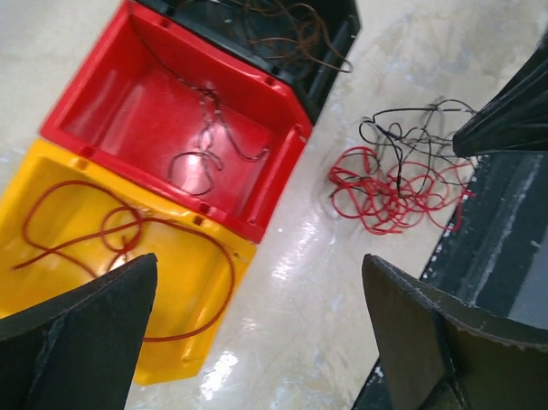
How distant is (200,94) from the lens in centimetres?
33.9

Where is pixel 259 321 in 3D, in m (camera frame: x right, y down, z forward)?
(-0.014, 0.111, 0.336)

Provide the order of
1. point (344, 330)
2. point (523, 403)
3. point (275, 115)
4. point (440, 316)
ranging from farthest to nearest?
point (344, 330), point (275, 115), point (440, 316), point (523, 403)

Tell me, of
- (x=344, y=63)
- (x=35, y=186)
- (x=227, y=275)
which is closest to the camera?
(x=35, y=186)

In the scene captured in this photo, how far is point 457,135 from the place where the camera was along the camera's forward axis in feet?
0.788

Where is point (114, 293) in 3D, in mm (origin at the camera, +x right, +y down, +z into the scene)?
(-49, 27, 108)

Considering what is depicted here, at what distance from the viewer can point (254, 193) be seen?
1.034ft

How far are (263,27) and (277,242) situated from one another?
0.219 meters

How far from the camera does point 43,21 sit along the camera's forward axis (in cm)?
31.8

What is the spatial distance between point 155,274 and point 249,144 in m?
0.218

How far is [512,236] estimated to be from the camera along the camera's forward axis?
0.394 m

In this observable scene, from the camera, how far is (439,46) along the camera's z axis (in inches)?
15.89

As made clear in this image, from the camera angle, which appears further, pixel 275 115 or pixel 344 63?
pixel 344 63

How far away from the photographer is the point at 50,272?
29.5 centimetres

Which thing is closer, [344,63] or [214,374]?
[214,374]

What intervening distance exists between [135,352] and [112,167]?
6.30 inches

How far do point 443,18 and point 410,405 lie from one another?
0.446 m

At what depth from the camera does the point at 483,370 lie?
64 millimetres

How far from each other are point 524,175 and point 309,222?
26.9 centimetres

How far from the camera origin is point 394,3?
1.300 feet

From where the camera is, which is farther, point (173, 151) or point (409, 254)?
point (409, 254)

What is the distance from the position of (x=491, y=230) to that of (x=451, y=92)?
16.4 cm

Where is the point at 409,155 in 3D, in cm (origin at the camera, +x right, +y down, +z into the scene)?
(14.8, -5.4, 38.4)
